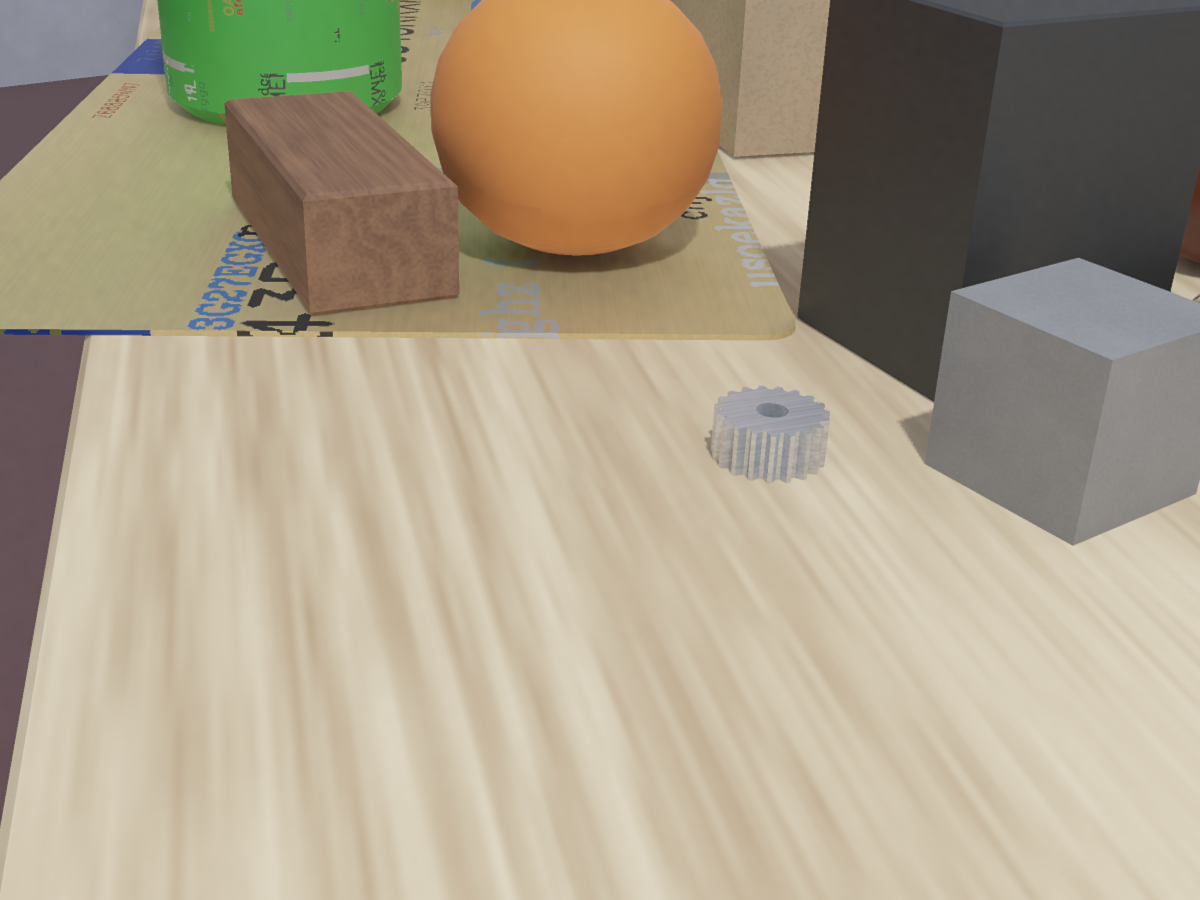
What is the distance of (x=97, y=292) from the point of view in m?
0.377

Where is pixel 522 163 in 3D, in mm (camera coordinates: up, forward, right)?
(74, 373, -20)

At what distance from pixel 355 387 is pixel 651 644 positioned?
0.119 metres

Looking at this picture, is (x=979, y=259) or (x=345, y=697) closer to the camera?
(x=345, y=697)

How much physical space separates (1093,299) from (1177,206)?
7.0 centimetres

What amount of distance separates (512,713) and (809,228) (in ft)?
0.596

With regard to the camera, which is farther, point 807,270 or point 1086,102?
point 807,270

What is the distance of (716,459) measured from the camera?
30.8 cm

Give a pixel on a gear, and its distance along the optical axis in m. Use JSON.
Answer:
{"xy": [770, 434], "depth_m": 0.296}

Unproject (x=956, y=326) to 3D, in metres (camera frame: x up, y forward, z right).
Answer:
(0.025, 0.293, 0.072)

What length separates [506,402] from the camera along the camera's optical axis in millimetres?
330

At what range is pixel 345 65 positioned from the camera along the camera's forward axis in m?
0.514

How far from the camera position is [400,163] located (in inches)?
14.90

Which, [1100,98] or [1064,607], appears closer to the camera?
[1064,607]

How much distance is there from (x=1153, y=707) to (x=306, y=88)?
1.232 feet

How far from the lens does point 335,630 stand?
0.815 feet

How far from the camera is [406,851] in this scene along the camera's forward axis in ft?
0.662

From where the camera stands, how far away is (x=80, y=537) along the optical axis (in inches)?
10.73
